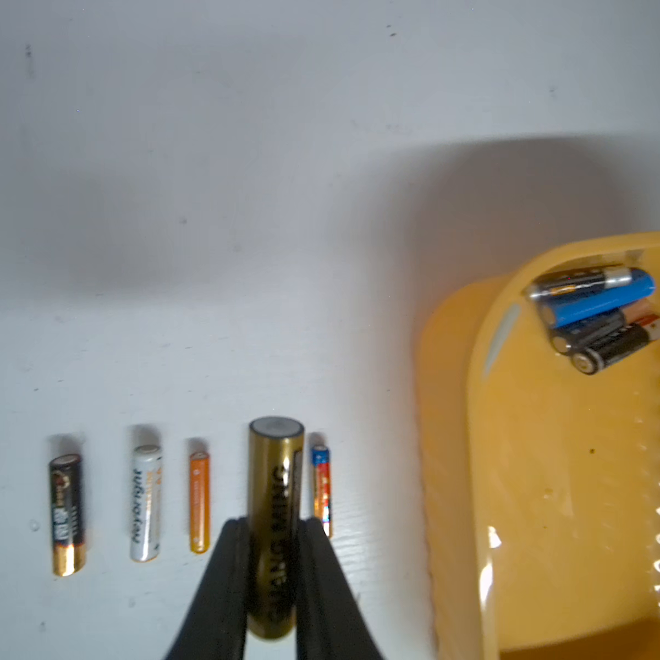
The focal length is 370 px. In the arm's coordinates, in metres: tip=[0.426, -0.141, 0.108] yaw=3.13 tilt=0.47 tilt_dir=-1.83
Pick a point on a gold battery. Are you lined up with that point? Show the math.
Gold battery: at (278, 434)
Spot straight below the gripper: (276, 533)
Offset right in the image ≈ -0.001 m
Offset up in the image ≈ 0.028 m
Image right, in the arm's axes = (cos(yaw), sin(yaw)) = (cos(3.13), sin(3.13)) = (-1.000, 0.012)
Image up, in the arm's axes = (-sin(yaw), cos(yaw)) = (-0.012, -1.000)
Move = offset right × image right + offset up × image up = -0.001 × (-1.000, 0.012) + 0.028 × (-0.012, -1.000) = (0.001, -0.028) m
Target = tip + move = (0.426, -0.141) + (0.001, -0.028) = (0.427, -0.169) m
Length of the move = √(0.001² + (-0.028)²) = 0.028 m
Lined up (within 0.02 m)? 0.028 ≥ 0.02, so no
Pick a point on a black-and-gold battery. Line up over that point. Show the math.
Black-and-gold battery: at (65, 468)
Spot straight below the gripper: (276, 533)
Offset right in the image ≈ -0.086 m
Offset up in the image ≈ -0.012 m (measured parallel to the ground, though from here the point appears above the landing spot)
Image right, in the arm's axes = (cos(yaw), sin(yaw)) = (cos(3.13), sin(3.13)) = (-1.000, 0.012)
Image up, in the arm's axes = (-sin(yaw), cos(yaw)) = (-0.012, -1.000)
Move = offset right × image right + offset up × image up = -0.086 × (-1.000, 0.012) + (-0.012) × (-0.012, -1.000) = (0.086, 0.011) m
Target = tip + move = (0.426, -0.141) + (0.086, 0.011) = (0.512, -0.130) m
Length of the move = √(0.086² + 0.011²) = 0.087 m
Lined up before the move (within 0.02 m)? 0.087 ≥ 0.02, so no
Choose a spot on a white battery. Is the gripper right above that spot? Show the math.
White battery: at (146, 455)
Spot straight below the gripper: (276, 533)
Offset right in the image ≈ -0.051 m
Offset up in the image ≈ -0.008 m (measured parallel to the ground, though from here the point appears above the landing spot)
Image right, in the arm's axes = (cos(yaw), sin(yaw)) = (cos(3.13), sin(3.13)) = (-1.000, 0.012)
Image up, in the arm's axes = (-sin(yaw), cos(yaw)) = (-0.012, -1.000)
Move = offset right × image right + offset up × image up = -0.051 × (-1.000, 0.012) + (-0.008) × (-0.012, -1.000) = (0.051, 0.007) m
Target = tip + move = (0.426, -0.141) + (0.051, 0.007) = (0.477, -0.134) m
Length of the move = √(0.051² + 0.007²) = 0.051 m
Lined up (within 0.02 m)? 0.051 ≥ 0.02, so no
